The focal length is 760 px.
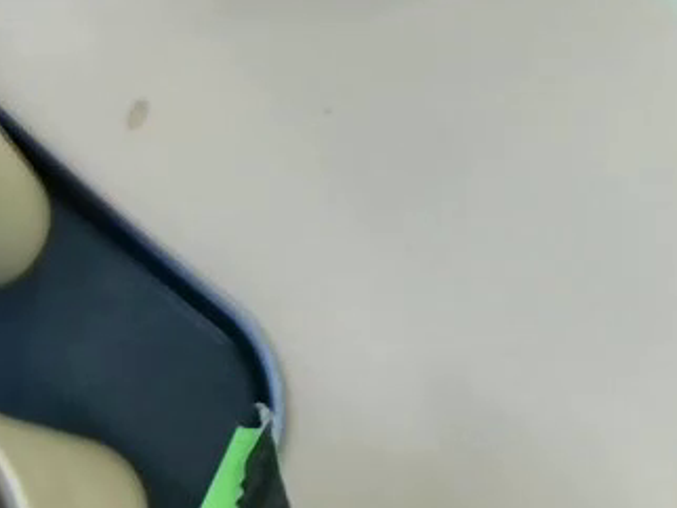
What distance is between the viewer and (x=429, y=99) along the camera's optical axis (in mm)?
378

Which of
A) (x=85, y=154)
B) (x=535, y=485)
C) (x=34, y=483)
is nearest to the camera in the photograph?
(x=34, y=483)

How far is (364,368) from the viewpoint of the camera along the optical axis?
1.135ft

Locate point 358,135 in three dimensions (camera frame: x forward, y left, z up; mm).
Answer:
(374, -9, 59)

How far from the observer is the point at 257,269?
358 millimetres

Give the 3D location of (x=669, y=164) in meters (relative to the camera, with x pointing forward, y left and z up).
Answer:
(0.368, -0.172, 0.047)

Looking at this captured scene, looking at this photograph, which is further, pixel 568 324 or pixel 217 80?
pixel 217 80

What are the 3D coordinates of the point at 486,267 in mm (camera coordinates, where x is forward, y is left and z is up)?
(356, -70, -7)

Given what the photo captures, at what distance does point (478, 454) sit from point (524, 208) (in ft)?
0.397

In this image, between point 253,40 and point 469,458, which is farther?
point 253,40

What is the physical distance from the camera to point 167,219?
14.36 inches

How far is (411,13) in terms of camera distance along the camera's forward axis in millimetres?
391

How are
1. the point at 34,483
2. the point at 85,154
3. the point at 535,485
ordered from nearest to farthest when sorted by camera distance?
the point at 34,483 → the point at 535,485 → the point at 85,154

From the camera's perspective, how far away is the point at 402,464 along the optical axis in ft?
1.099

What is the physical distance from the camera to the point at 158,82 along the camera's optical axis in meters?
0.383

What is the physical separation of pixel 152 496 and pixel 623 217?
265 millimetres

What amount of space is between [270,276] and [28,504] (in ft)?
0.621

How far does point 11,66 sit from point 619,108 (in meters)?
0.332

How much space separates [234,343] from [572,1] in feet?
0.848

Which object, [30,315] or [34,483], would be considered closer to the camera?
[34,483]

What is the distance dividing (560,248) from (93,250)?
0.228m

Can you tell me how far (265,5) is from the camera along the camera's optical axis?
15.48 inches

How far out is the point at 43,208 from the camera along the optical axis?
35.4cm
